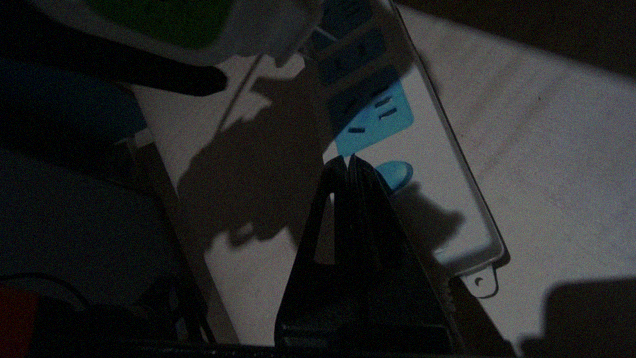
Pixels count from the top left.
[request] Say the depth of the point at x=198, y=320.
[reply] About 374 millimetres.
